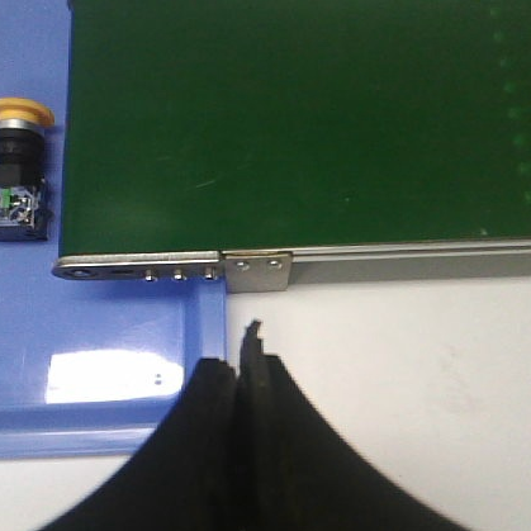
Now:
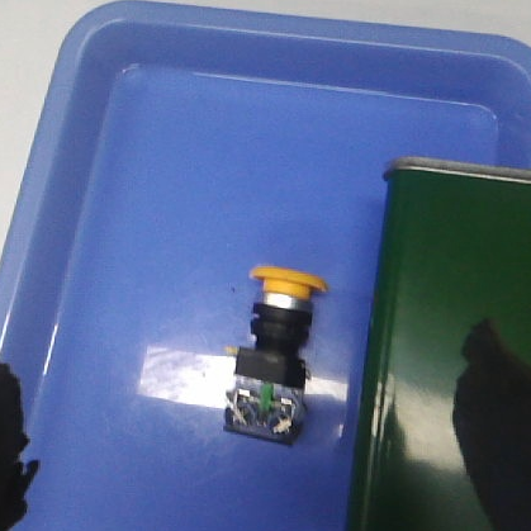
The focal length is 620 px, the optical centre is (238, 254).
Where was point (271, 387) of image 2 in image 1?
[9, 190]
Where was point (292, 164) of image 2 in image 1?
[20, 37]
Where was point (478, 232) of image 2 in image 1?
[132, 26]
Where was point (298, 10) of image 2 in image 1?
out of view
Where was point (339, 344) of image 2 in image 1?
hidden
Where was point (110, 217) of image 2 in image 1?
out of view
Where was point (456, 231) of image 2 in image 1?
[116, 28]
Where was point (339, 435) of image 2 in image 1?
hidden
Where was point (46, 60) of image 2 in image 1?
out of view
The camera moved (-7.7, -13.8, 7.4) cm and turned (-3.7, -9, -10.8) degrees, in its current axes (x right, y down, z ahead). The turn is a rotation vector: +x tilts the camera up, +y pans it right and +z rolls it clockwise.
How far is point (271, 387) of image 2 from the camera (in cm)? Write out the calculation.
Same point in image 1: (9, 190)
Lens distortion: small
Without the rotation = (9, 190) rotated by (3.7, 9, 10.8) degrees = (131, 121)
Parallax in y = 121 − 387 = -266 px
Pixels from centre = 121 − 254 = -133 px
Depth = (focal length × move down − pixels from centre × move ahead) / parallax = (620 × (-13.8) − (-133) × 7.4) / (-266) = (-8556 − (-984.2)) / (-266) = -7571.8 / (-266) = 28.5 cm
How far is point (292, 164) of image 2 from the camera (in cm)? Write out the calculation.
Same point in image 1: (20, 37)
Lens distortion: small
Without the rotation = (20, 37) rotated by (3.7, 9, 10.8) degrees = (167, -28)
Parallax in y = -28 − 164 = -192 px
Pixels from centre = -28 − 254 = -282 px
Depth = (focal length × move down − pixels from centre × move ahead) / parallax = (620 × (-13.8) − (-282) × 7.4) / (-192) = (-8556 − (-2086.8)) / (-192) = -6469.2 / (-192) = 33.7 cm
